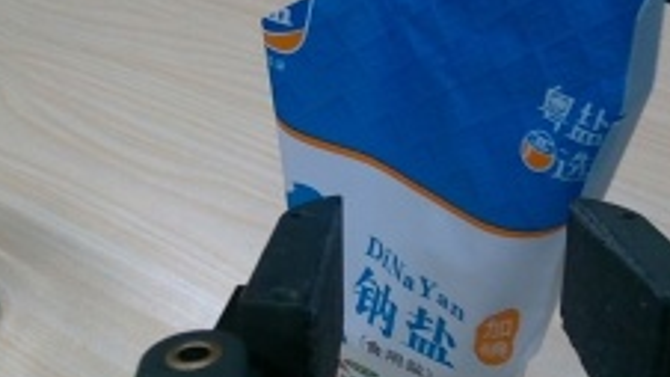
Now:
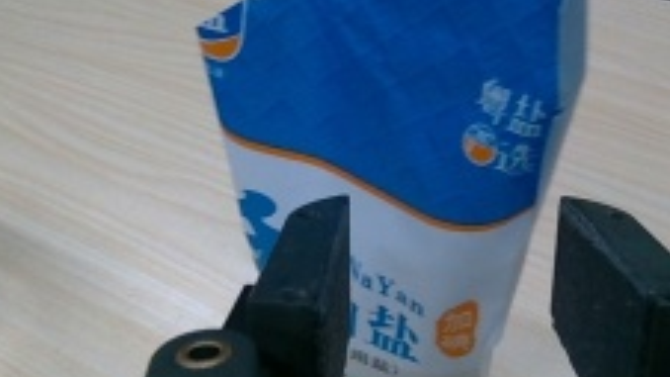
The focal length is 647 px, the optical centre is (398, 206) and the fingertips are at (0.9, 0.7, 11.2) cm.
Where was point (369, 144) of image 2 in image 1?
[423, 145]
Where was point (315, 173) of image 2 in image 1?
[365, 171]
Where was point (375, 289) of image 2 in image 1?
[416, 291]
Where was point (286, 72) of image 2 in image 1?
[346, 69]
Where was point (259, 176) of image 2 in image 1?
[310, 170]
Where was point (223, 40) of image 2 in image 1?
[287, 33]
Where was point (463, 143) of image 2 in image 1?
[521, 149]
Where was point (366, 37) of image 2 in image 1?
[430, 38]
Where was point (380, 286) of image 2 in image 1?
[422, 288]
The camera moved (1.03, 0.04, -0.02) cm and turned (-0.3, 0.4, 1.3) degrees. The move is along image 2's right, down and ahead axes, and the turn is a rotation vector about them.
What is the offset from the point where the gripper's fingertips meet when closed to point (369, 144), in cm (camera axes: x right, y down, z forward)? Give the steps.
Same point in image 1: (423, 145)
Lens distortion: small
With the camera's turn undone = (423, 145) rotated by (0.3, -0.4, -1.3) degrees = (417, 141)
Disparity in x = 417 - 369 = 48 px
Pixels from centre = 417 - 398 = 19 px
Depth = (focal length * move right - pixels from centre * move ahead) / disparity = (647 * 1.03 - 19 * (-0.02)) / 48 = (666.41 - (-0.38)) / 48 = 666.79 / 48 = 13.9 cm
Right of the camera = (x - centre x) * depth / focal length = (369 - 398) * 13.9 / 647 = -0.6 cm
Down from the camera = (y - centre y) * depth / focal length = (144 - 206) * 13.9 / 647 = -1.3 cm
Offset = (right, down, depth) - fingertips = (-0.6, -1.3, 13.9) - (0.9, 0.7, 11.2) = (-1.5, -2.0, 2.7) cm
Between the fingers? no
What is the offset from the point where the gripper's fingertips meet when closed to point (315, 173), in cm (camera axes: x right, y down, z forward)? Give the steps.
Same point in image 1: (365, 171)
Lens distortion: small
With the camera's turn undone = (365, 171) rotated by (0.3, -0.4, -1.3) degrees = (360, 168)
Disparity in x = 360 - 315 = 45 px
Pixels from centre = 360 - 398 = -38 px
Depth = (focal length * move right - pixels from centre * move ahead) / disparity = (647 * 1.03 - (-38) * (-0.02)) / 45 = (666.41 - 0.76) / 45 = 665.65 / 45 = 14.8 cm
Right of the camera = (x - centre x) * depth / focal length = (315 - 398) * 14.8 / 647 = -1.9 cm
Down from the camera = (y - centre y) * depth / focal length = (173 - 206) * 14.8 / 647 = -0.8 cm
Offset = (right, down, depth) - fingertips = (-1.9, -0.8, 14.8) - (0.9, 0.7, 11.2) = (-2.8, -1.5, 3.6) cm
Between the fingers? no
